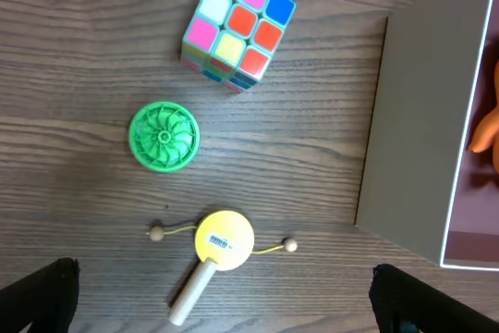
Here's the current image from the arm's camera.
Would the green ridged disc at (x=165, y=138) mostly fit inside a crop of the image's left half?
=> yes
In a sideways sweep starting at the far right edge of the camera view, does the gripper line up with the green ridged disc at (x=165, y=138) before or after its current spot?
=> after
If this photo were rotated 180 degrees, which would then sit nearer the top edge, the green ridged disc at (x=165, y=138) or the colour cube at (x=237, y=36)?
=> the green ridged disc
